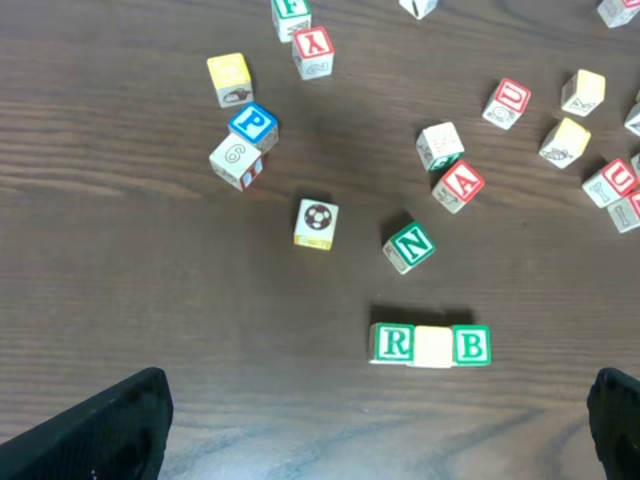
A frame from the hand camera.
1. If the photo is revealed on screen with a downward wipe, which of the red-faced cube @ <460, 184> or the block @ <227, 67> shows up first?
The block.
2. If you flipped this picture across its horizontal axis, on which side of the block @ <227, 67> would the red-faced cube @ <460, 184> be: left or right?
Right.
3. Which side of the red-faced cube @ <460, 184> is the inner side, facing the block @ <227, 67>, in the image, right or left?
Left.
